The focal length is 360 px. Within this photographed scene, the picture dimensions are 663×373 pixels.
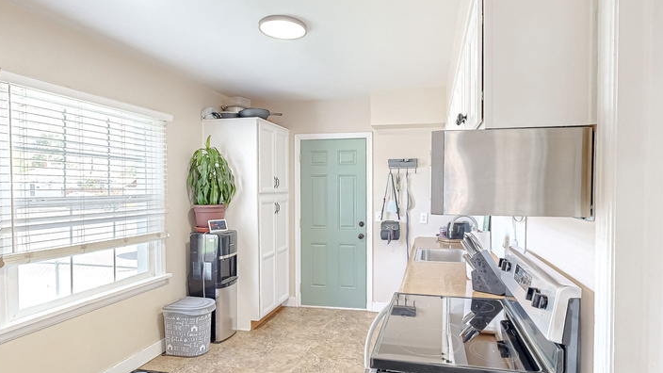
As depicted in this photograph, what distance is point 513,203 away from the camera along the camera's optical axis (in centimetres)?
83

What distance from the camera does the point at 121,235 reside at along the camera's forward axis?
2.79m

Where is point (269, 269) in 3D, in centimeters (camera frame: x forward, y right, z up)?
(382, -63, -89)

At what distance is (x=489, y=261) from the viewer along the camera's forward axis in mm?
1570

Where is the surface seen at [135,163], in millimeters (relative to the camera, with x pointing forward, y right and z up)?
(2937, -1506, 175)

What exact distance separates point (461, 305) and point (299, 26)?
5.92 feet

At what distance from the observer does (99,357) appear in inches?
102

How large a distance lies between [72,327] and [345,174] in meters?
2.73

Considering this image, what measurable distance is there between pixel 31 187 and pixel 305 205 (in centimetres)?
253

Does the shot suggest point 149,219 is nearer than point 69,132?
No

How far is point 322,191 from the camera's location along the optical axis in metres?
4.25

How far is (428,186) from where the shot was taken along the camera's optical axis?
3.92 m

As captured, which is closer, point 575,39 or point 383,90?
point 575,39

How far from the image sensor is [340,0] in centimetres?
192

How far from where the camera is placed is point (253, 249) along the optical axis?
3601mm

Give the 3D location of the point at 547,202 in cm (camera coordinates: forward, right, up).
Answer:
(81, 53, -4)

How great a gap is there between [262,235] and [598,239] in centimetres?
319

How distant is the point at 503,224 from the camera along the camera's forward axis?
2075 mm

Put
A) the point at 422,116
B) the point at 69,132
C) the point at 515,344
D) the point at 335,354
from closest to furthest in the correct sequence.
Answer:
the point at 515,344 < the point at 69,132 < the point at 335,354 < the point at 422,116

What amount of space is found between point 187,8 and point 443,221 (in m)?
3.06

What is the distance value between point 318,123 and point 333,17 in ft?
6.96

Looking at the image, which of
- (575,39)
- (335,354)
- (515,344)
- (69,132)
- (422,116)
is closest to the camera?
(575,39)

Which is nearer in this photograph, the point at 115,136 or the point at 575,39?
the point at 575,39
